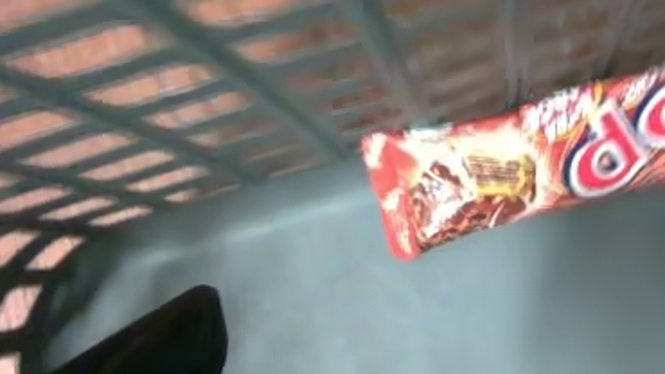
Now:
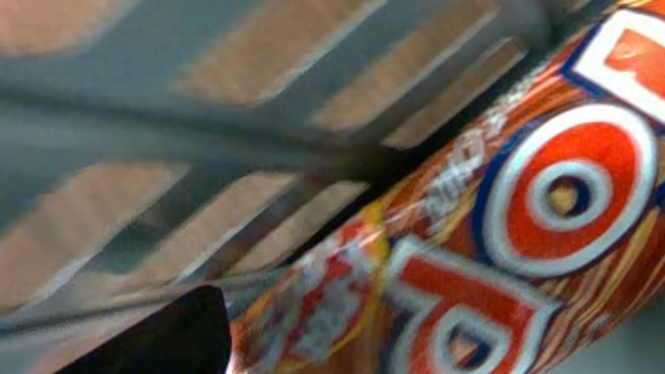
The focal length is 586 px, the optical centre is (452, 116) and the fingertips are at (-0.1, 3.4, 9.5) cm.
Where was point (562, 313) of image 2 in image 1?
[650, 164]
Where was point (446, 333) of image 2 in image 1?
[602, 151]
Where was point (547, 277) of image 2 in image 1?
[651, 144]
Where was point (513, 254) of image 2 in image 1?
[642, 128]
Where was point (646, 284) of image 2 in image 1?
out of view
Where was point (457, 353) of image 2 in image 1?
[603, 162]
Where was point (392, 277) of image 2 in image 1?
[596, 117]
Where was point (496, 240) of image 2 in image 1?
[642, 119]
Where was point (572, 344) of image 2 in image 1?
[647, 180]
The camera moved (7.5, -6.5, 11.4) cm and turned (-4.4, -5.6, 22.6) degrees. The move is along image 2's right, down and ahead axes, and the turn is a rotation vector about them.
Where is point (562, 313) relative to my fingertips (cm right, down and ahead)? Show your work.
In image 1: (650, 164)
Lens distortion: small
Without the rotation = (650, 164) rotated by (4.4, 5.6, -22.6) degrees = (710, 27)
Parallax in y = 27 - 313 = -286 px
Pixels from centre = 27 - 116 = -89 px
Depth = (focal length × move down - pixels from centre × move ahead) / parallax = (586 × (-6.5) - (-89) × 11.4) / (-286) = (-3809 - (-1014.6)) / (-286) = -2794.4 / (-286) = 9.8 cm
Right of the camera = (x - centre x) × depth / focal length = (562 - 452) × 9.8 / 586 = 1.8 cm
Down from the camera = (y - centre y) × depth / focal length = (313 - 116) × 9.8 / 586 = 3.3 cm
From the fingertips = (right, down, depth) - fingertips = (1.8, 3.3, 9.8) - (-0.1, 3.4, 9.5) = (1.9, -0.1, 0.3) cm
If I closed now, would that point be between the fingertips? yes
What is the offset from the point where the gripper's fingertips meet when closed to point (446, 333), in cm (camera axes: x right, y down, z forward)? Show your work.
In image 1: (602, 151)
Lens distortion: small
Without the rotation = (602, 151) rotated by (4.4, 5.6, -22.6) degrees = (657, 34)
Parallax in y = 34 - 333 = -299 px
Pixels from centre = 34 - 116 = -82 px
Depth = (focal length × move down - pixels from centre × move ahead) / parallax = (586 × (-6.5) - (-82) × 11.4) / (-299) = (-3809 - (-934.8)) / (-299) = -2874.2 / (-299) = 9.6 cm
Right of the camera = (x - centre x) × depth / focal length = (446 - 452) × 9.6 / 586 = -0.1 cm
Down from the camera = (y - centre y) × depth / focal length = (333 - 116) × 9.6 / 586 = 3.6 cm
From the fingertips = (right, down, depth) - fingertips = (-0.1, 3.6, 9.6) - (-0.1, 3.4, 9.5) = (0.0, 0.2, 0.1) cm
If I closed now, would that point be between the fingertips? yes
